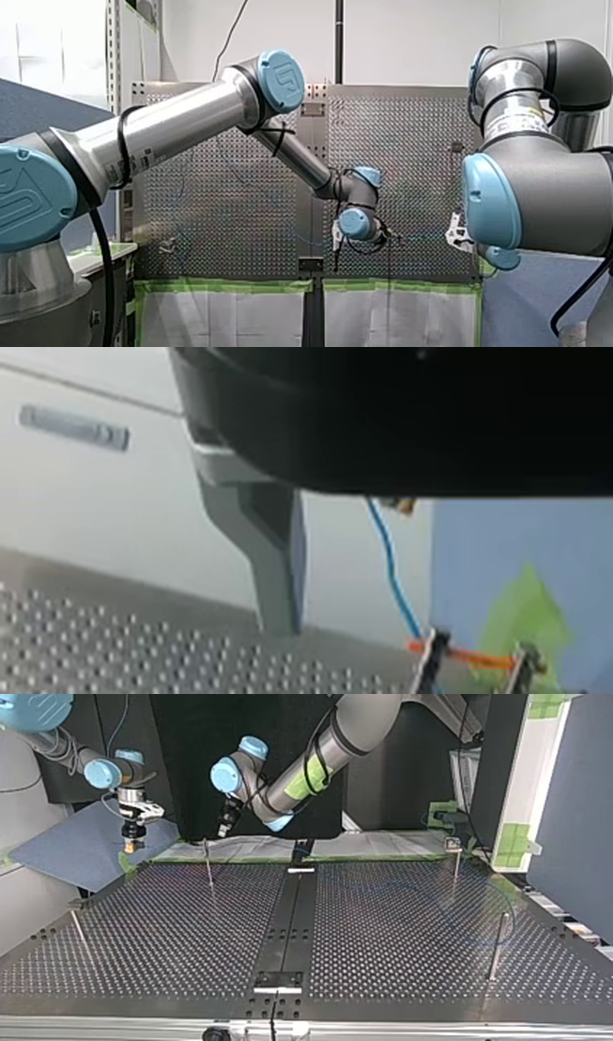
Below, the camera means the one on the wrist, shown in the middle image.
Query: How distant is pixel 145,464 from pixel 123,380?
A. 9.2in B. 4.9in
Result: B. 4.9in
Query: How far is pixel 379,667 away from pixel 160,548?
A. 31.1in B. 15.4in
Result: B. 15.4in
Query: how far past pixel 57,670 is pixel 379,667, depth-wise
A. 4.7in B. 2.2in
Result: A. 4.7in
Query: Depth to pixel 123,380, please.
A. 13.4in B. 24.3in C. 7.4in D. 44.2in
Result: D. 44.2in
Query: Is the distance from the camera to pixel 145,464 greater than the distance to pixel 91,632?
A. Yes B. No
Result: A. Yes
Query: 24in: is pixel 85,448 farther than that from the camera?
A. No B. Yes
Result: B. Yes
